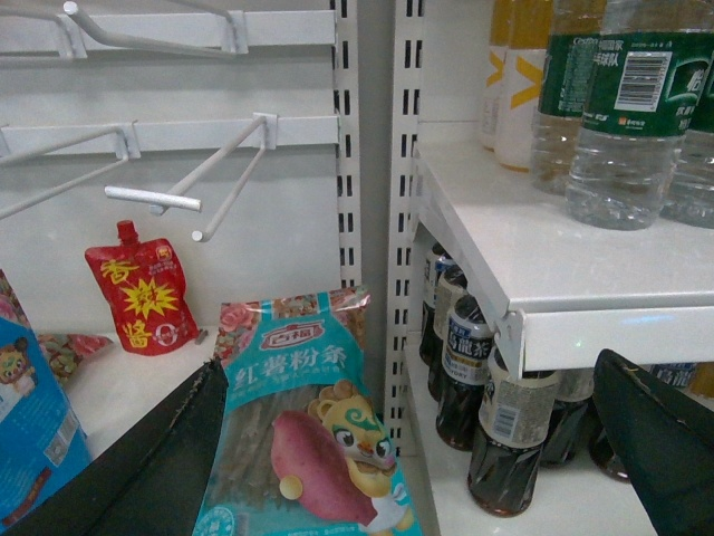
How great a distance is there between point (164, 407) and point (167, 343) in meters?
0.540

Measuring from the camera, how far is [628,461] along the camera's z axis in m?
0.090

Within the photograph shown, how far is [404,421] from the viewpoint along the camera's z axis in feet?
2.205

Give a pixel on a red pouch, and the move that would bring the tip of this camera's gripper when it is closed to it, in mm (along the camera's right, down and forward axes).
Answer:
[146, 295], offset (-276, -4, 439)

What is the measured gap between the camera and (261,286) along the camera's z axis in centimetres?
60.4

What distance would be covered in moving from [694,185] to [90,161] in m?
0.571

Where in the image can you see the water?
(625, 124)

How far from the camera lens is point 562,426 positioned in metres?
0.443

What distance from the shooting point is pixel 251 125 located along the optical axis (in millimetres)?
441

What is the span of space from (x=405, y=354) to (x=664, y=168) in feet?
1.442

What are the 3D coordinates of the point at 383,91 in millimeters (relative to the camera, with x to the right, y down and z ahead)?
(17, -219, 516)

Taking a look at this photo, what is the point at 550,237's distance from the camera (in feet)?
0.980

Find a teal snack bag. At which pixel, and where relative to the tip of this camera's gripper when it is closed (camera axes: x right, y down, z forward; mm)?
(307, 437), offset (-62, 115, 291)

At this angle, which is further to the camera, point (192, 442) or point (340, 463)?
point (340, 463)

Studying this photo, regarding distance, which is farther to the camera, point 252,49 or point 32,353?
point 252,49

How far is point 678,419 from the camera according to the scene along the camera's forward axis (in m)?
0.077

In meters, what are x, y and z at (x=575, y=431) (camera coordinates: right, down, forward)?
(0.209, 0.153, 0.451)

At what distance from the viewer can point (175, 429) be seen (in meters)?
0.076

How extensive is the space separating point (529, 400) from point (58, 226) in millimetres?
556
